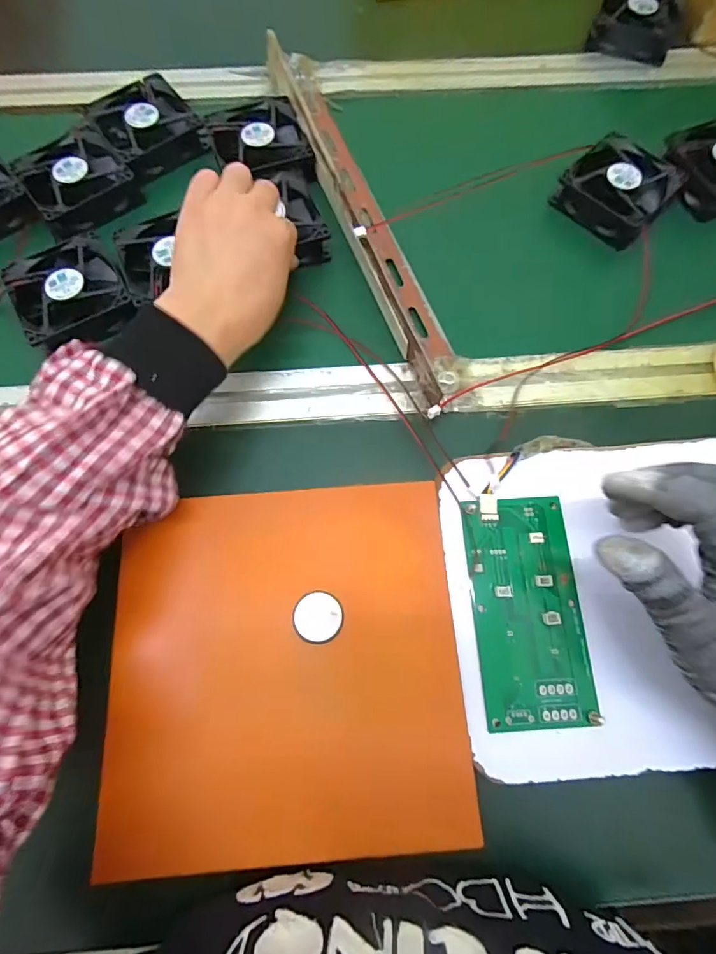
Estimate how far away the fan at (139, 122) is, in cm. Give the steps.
Opposite edges: (119, 89), (183, 165)
True size ≈ 9.0 cm
Size in the image = √((183 − 119)² + (165 − 89)²) = 99 px
Focal length ≈ 460 px
Distance from the camera = focal length × true size / size in the image = 460 × 9.0 / 99 = 41.8 cm
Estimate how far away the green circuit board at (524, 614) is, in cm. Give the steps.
Opposite edges: (515, 498), (543, 730)
True size ≈ 14.2 cm
Size in the image = √((543 − 515)² + (730 − 498)²) = 234 px
Distance from the camera = focal length × true size / size in the image = 460 × 14.2 / 234 = 27.9 cm
